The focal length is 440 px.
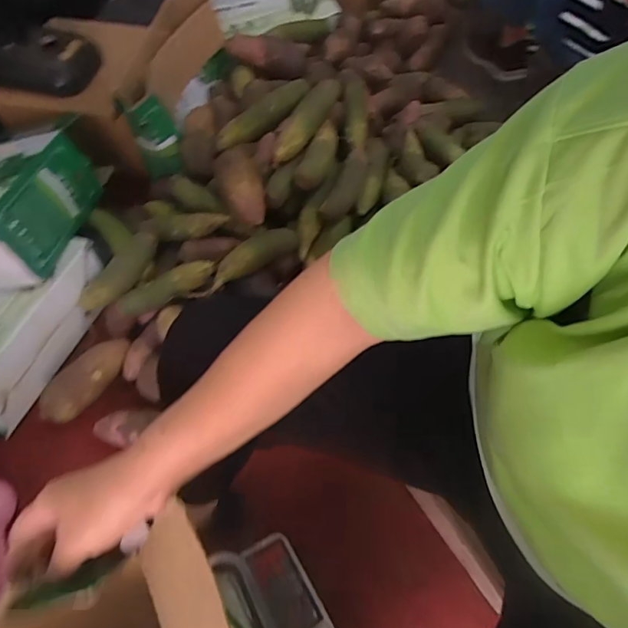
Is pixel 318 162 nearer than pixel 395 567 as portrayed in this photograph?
No

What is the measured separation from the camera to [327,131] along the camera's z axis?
0.907 metres

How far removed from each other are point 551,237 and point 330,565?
2.013 feet

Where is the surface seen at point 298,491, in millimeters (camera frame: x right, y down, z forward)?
(-24, 272, 685)

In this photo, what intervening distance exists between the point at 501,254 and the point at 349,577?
1.967 feet

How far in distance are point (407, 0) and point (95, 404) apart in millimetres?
1444

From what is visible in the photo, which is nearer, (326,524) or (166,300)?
(326,524)

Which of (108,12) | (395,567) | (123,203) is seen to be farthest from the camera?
(108,12)

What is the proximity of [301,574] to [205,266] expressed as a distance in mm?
519

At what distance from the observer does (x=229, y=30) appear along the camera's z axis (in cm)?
116.1

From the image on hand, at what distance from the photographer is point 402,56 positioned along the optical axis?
130.1 centimetres

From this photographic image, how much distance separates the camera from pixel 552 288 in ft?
0.731

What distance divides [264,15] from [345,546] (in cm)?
130.5

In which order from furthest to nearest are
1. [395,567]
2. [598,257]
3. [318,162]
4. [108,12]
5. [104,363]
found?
[108,12], [318,162], [104,363], [395,567], [598,257]

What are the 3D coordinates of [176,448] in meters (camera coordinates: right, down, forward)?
(-0.093, 0.091, 0.301)

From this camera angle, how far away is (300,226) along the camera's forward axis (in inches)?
34.41

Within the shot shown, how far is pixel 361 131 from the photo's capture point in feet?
3.241

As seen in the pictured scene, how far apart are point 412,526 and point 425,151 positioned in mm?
743

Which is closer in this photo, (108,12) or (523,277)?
(523,277)

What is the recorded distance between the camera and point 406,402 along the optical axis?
1.491 ft

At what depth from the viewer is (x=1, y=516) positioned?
27.96 inches

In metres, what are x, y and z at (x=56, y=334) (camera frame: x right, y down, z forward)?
(-0.475, 0.037, 0.807)

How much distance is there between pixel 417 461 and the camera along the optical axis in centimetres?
45.8
